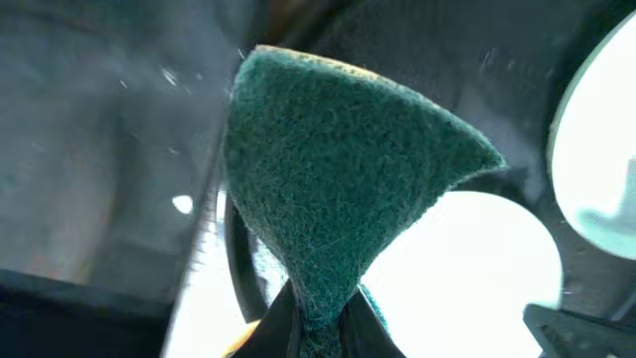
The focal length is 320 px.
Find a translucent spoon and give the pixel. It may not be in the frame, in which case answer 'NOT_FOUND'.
NOT_FOUND

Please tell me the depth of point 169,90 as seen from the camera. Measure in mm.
170

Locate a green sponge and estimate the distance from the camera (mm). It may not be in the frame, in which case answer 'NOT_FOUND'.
338,158, 71 millimetres

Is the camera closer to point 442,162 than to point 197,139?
yes

